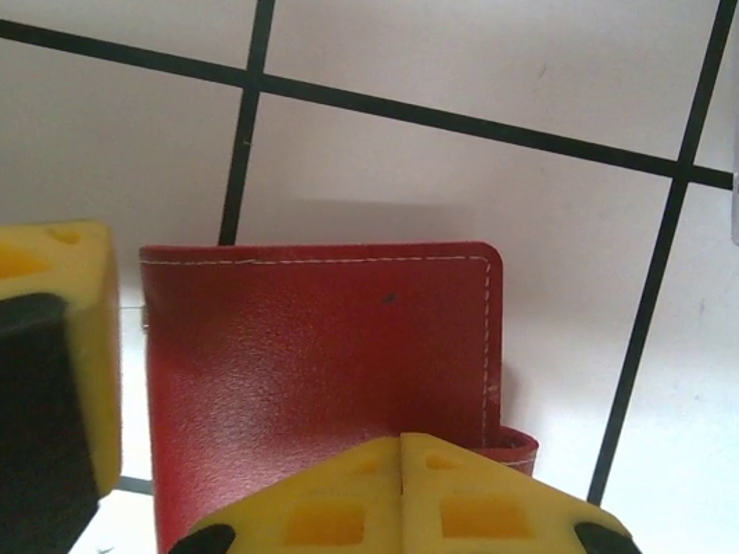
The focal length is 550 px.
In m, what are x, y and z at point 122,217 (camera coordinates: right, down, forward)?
(-0.056, -0.014, 0.126)

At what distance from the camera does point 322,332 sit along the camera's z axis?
0.365ft

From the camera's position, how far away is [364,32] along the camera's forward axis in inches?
4.68

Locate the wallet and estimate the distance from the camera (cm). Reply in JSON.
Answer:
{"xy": [318, 357], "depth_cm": 11.2}

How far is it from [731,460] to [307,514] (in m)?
0.117

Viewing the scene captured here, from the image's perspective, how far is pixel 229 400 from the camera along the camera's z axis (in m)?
0.115

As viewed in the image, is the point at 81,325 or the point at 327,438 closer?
the point at 81,325

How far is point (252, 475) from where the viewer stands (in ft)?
0.385

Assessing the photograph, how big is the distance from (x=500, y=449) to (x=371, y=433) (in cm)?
2.8

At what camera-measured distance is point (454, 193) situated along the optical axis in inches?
4.90

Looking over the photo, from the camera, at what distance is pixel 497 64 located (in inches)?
4.71

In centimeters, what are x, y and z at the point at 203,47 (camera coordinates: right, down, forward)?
(-3.6, -5.0, 12.0)

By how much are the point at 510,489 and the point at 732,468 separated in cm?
9.9

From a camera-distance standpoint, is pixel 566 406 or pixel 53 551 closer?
pixel 53 551

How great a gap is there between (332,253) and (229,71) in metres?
0.048

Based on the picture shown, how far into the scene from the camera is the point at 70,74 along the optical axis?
0.121m

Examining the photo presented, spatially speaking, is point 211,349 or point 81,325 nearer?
point 81,325

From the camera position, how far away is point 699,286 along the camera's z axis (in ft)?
0.417
